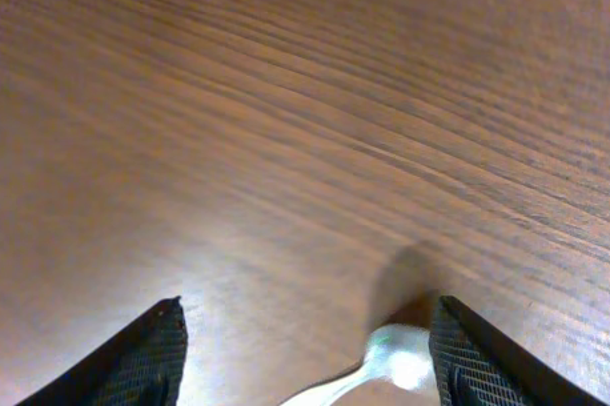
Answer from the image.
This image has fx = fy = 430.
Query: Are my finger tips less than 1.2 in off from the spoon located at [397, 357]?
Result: no
